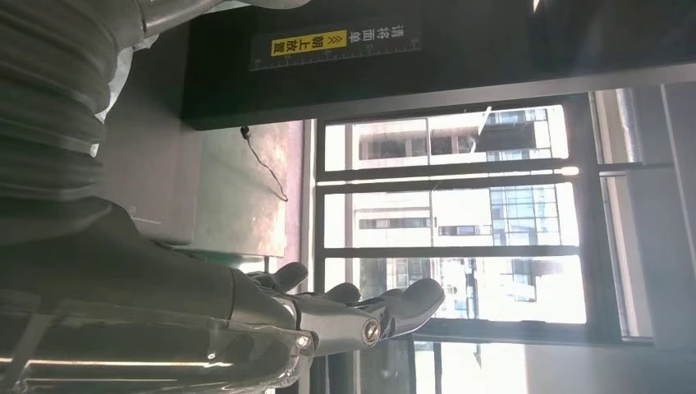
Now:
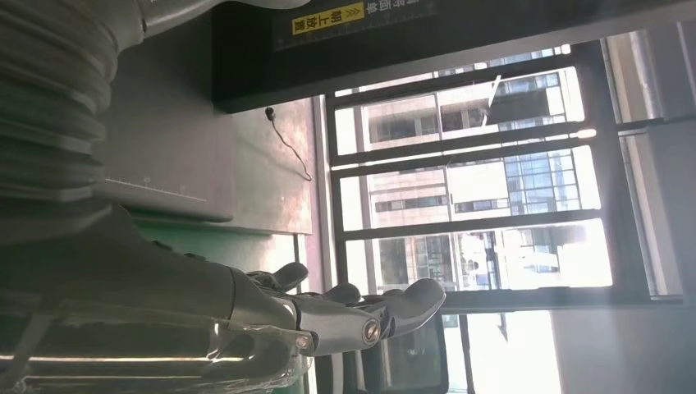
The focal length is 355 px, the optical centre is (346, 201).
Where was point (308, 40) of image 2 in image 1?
[286, 63]
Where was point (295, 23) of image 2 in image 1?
[274, 44]
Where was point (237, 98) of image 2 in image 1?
[207, 116]
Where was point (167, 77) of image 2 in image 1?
[129, 89]
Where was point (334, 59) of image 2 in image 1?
[311, 86]
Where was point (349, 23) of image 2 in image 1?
[330, 50]
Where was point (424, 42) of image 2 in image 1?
[406, 77]
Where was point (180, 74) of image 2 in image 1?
[144, 86]
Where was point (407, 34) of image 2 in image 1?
[389, 68]
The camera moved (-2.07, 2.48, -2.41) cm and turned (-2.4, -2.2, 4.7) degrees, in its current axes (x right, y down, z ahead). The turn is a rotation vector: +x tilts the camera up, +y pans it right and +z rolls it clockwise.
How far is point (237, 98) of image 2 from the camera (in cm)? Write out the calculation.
Same point in image 1: (207, 116)
Lens distortion: small
Without the rotation = (207, 116) rotated by (2.4, 2.2, -4.7) degrees = (214, 113)
Disparity in x = 214 - 237 = -23 px
Pixels from centre = 214 - 346 = -132 px
Depth = (focal length * move right - pixels from centre * move ahead) / disparity = (355 * (-2.07) - (-132) * (-2.41)) / (-23) = (-734.85 - 318.12) / (-23) = -1052.97 / (-23) = 45.8 cm
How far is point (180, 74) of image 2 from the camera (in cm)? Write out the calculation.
Same point in image 1: (144, 86)
Lens distortion: small
Without the rotation = (144, 86) rotated by (2.4, 2.2, -4.7) degrees = (150, 88)
Disparity in x = 150 - 180 = -30 px
Pixels from centre = 150 - 346 = -196 px
Depth = (focal length * move right - pixels from centre * move ahead) / disparity = (355 * (-2.07) - (-196) * (-2.41)) / (-30) = (-734.85 - 472.36) / (-30) = -1207.21 / (-30) = 40.2 cm
